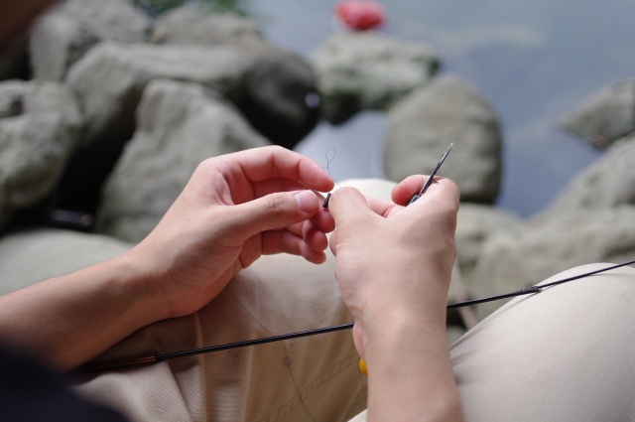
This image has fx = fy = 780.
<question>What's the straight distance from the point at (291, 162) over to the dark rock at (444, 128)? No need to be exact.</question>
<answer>~93 cm.</answer>
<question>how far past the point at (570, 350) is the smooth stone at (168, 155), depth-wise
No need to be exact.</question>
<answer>~77 cm.</answer>
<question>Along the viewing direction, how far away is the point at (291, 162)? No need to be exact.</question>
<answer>~100 cm.</answer>
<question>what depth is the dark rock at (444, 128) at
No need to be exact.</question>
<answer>~186 cm.</answer>
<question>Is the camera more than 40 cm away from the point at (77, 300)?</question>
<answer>Yes.</answer>
